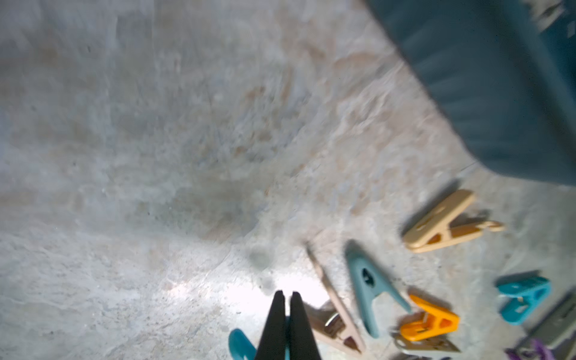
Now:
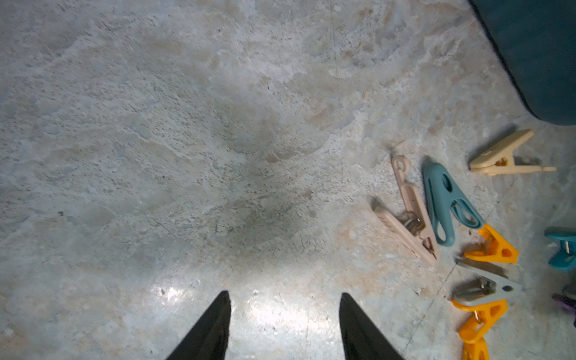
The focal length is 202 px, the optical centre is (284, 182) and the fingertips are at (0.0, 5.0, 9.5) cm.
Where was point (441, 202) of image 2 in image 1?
[363, 297]
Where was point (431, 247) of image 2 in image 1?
[354, 344]
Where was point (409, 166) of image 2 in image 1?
[330, 255]
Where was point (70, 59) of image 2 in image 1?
out of view
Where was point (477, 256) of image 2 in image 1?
[412, 335]
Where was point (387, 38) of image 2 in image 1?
[288, 117]
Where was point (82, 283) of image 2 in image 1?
out of view
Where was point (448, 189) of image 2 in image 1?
[369, 284]
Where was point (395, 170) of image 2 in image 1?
[314, 265]
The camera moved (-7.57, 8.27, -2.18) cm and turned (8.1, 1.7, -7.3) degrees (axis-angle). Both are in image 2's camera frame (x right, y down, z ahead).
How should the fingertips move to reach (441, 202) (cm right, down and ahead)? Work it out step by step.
Match in image 1: (363, 297)
Lens distortion: small
With the camera's turn undone = (363, 297) rotated by (-8.1, -1.7, 7.3) degrees = (345, 347)
Parallax in y = 347 − 202 = 145 px
Pixels from centre = 347 − 182 = 165 px
Depth = (focal length × move down − pixels from centre × move ahead) / parallax = (202 × 8.27 − 165 × (-2.18)) / 145 = (1670.54 − (-359.7)) / 145 = 2030.24 / 145 = 14.0 cm
Right of the camera = (x − centre x) × depth / focal length = (441 − 284) × 14.0 / 202 = 10.9 cm
Down from the camera = (y − centre y) × depth / focal length = (202 − 182) × 14.0 / 202 = 1.4 cm
Offset = (right, down, depth) − fingertips = (10.9, 1.4, 14.0) − (0.0, 5.0, 9.5) = (10.9, -3.6, 4.5) cm
If I closed now, would that point be between the fingertips? no
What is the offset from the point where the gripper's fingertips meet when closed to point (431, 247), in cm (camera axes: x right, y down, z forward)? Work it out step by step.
Match in image 1: (354, 344)
Lens distortion: small
With the camera's turn undone = (354, 344) rotated by (-8.1, -1.7, 7.3) degrees = (331, 404)
Parallax in y = 404 − 247 = 157 px
Pixels from centre = 404 − 182 = 222 px
Depth = (focal length × move down − pixels from centre × move ahead) / parallax = (202 × 8.27 − 222 × (-2.18)) / 157 = (1670.54 − (-483.96)) / 157 = 2154.5 / 157 = 13.7 cm
Right of the camera ≈ 10.0 cm
Down from the camera ≈ 4.1 cm
Offset = (right, down, depth) − fingertips = (10.0, 4.1, 13.7) − (0.0, 5.0, 9.5) = (10.0, -0.9, 4.2) cm
If I closed now, would that point be between the fingertips? no
